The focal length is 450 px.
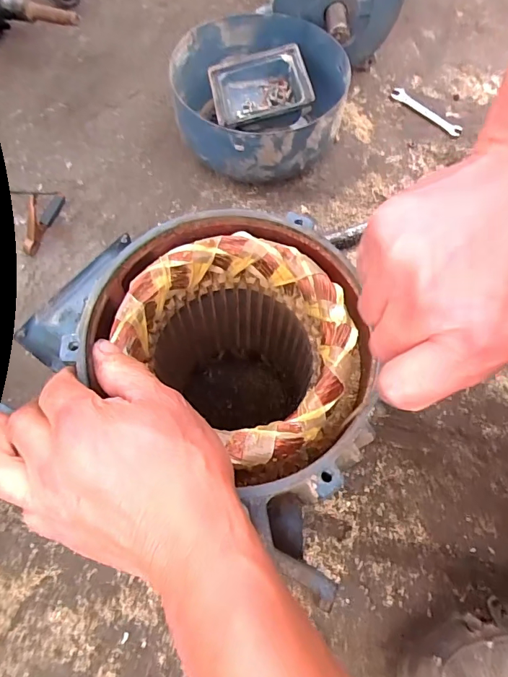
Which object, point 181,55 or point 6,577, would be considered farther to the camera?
point 181,55

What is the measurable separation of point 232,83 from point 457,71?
13.82 inches

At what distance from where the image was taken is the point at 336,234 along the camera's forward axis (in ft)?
1.802

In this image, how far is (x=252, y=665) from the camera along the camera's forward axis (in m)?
0.157

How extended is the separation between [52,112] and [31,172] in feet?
0.366

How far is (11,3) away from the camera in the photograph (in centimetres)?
65.3

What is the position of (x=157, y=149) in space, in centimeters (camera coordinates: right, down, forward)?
(-13.3, -26.2, 61.9)

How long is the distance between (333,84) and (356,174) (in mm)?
117

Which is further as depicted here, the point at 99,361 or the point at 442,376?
the point at 99,361

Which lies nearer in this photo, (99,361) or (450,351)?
(450,351)

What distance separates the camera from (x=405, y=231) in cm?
18.7

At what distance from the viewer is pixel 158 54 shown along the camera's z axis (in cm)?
69.7

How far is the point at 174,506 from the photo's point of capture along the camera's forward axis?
0.640 ft

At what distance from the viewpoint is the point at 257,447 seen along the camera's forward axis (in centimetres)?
25.1

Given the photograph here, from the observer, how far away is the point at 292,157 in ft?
1.767

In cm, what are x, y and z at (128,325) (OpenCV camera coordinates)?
(-7.8, -0.8, 27.6)

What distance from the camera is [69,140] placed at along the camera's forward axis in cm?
61.8

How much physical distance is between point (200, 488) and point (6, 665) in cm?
33.1

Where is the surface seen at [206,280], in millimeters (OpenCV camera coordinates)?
(-34, -42, 325)

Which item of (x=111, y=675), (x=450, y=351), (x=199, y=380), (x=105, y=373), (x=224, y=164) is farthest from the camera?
(x=224, y=164)

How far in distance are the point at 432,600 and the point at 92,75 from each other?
2.629ft

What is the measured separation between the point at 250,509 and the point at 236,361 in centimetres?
25.1

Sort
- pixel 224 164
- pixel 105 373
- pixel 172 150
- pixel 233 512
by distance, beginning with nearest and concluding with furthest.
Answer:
pixel 233 512
pixel 105 373
pixel 224 164
pixel 172 150
